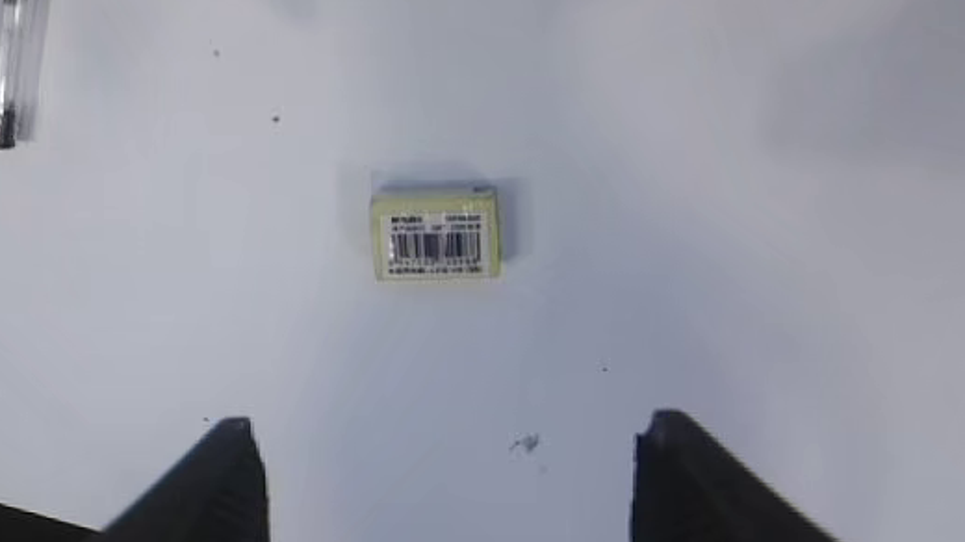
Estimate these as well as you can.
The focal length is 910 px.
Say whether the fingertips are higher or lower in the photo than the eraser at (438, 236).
Lower.
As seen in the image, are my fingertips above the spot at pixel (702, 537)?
Yes.
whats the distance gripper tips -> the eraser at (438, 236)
Roughly 11.1 centimeters.
